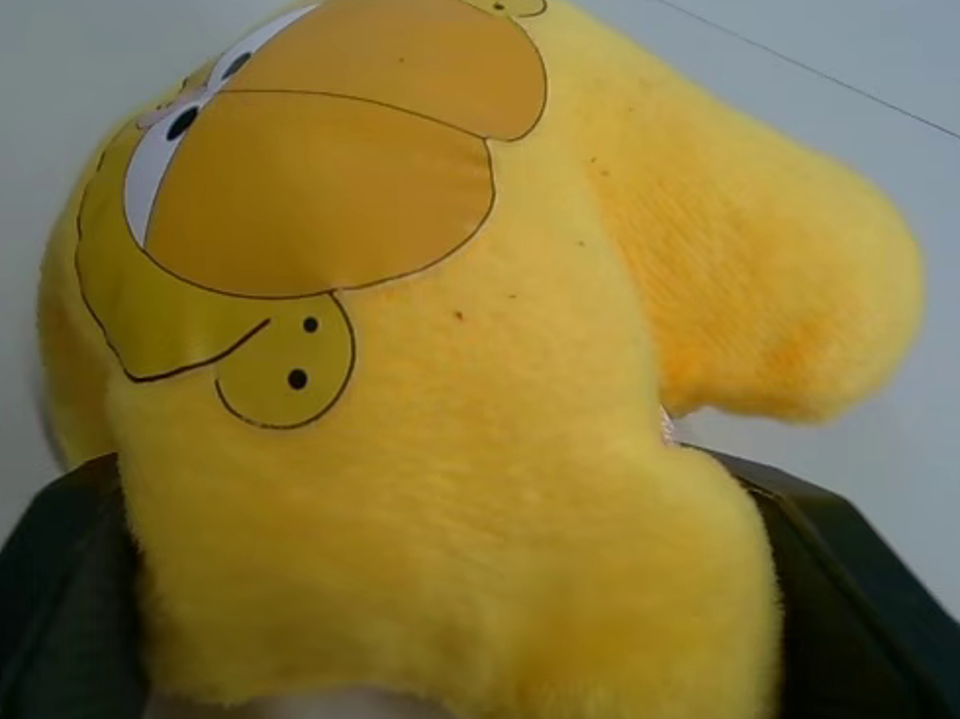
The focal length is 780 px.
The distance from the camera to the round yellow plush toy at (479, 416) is 7.4 centimetres.
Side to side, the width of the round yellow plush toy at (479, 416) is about 8.0 centimetres.
